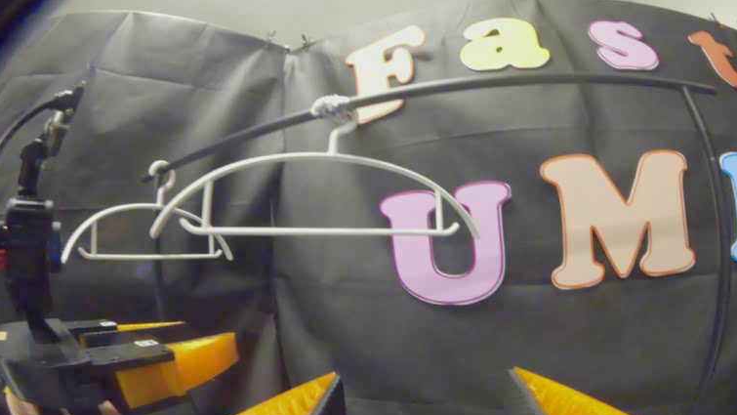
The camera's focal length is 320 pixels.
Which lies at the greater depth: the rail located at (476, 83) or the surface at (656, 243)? The surface at (656, 243).
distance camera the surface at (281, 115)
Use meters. 0.953 m.
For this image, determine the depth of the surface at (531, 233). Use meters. 0.558 m.
